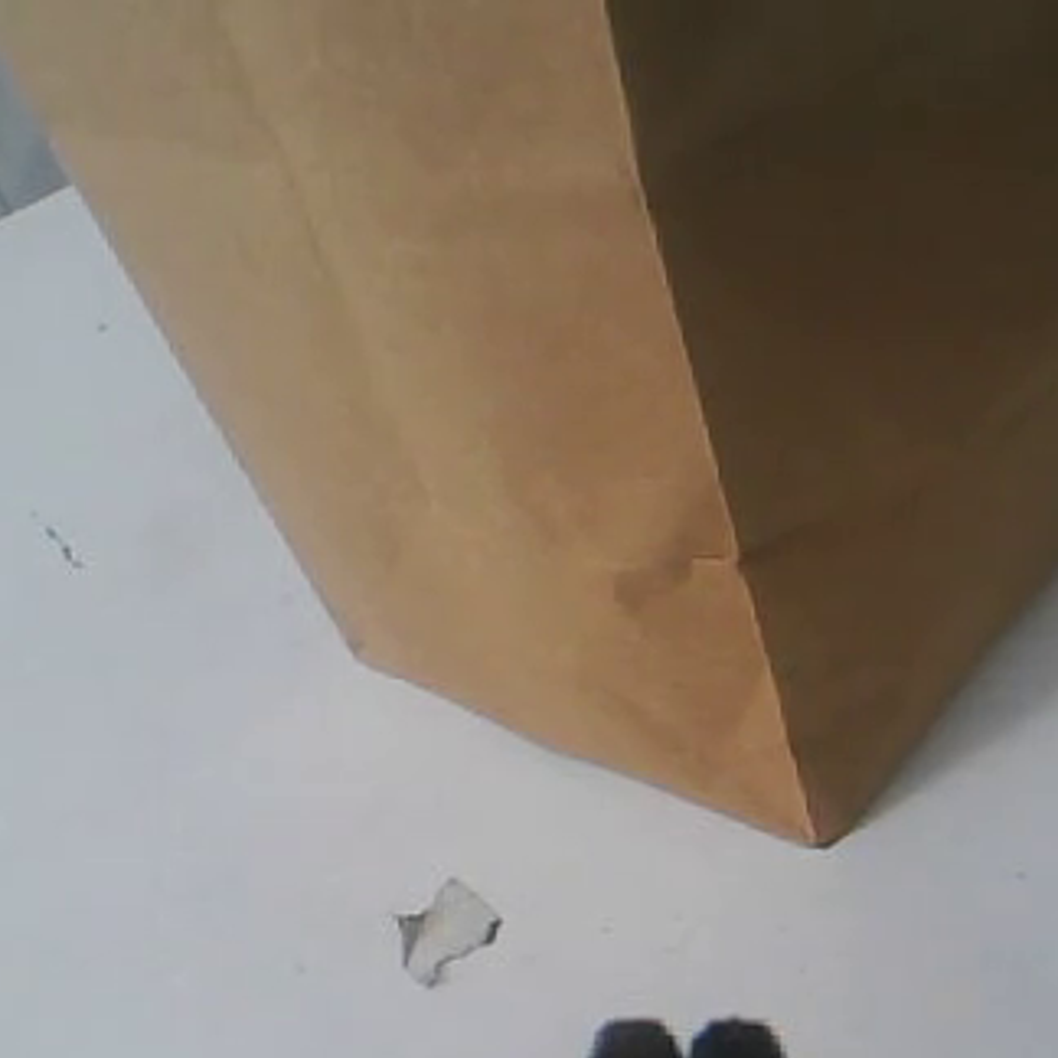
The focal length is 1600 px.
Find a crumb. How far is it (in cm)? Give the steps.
Pixel: (445, 935)
Edges: (401, 961), (485, 898)
Size in pixels = √((485 - 401)² + (961 - 898)²) = 105 px
True size ≈ 2.1 cm
Distance = focal length · true size / size in pixels = 1600 · 2.1 / 105 = 32.0 cm
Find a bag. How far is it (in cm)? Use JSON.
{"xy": [700, 328], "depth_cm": 22.4}
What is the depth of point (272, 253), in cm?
26.7
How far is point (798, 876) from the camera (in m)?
0.309
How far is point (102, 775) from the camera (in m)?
0.384
